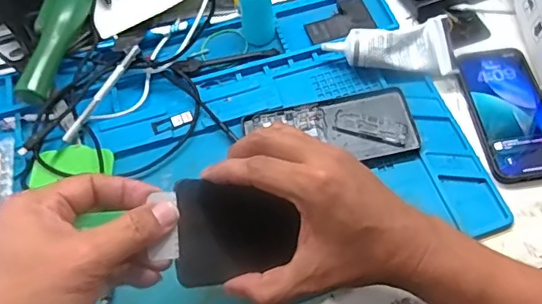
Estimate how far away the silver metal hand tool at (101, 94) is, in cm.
51.6
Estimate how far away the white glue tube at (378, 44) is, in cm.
54.8
